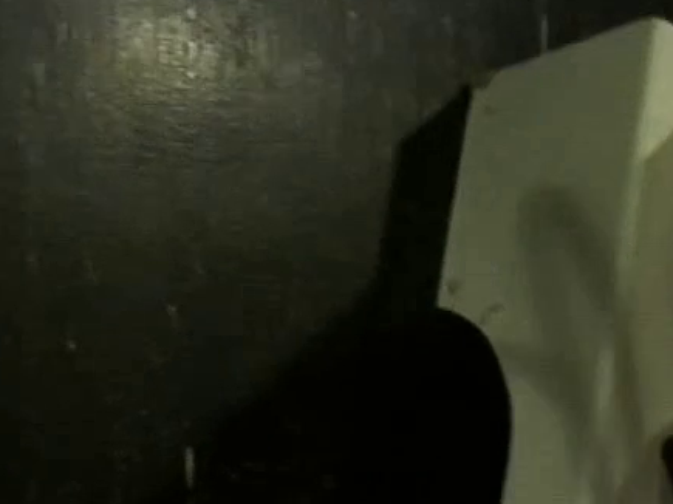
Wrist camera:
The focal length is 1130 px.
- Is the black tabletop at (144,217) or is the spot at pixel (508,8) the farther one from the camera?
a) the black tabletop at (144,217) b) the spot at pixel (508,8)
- b) the spot at pixel (508,8)
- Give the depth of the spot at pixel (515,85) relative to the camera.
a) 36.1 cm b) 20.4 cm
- a) 36.1 cm
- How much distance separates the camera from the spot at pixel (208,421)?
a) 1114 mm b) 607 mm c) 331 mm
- c) 331 mm
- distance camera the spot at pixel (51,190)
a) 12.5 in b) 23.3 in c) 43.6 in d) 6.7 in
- a) 12.5 in
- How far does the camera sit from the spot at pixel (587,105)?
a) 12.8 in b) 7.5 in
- a) 12.8 in
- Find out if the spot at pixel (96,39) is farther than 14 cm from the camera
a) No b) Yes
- b) Yes
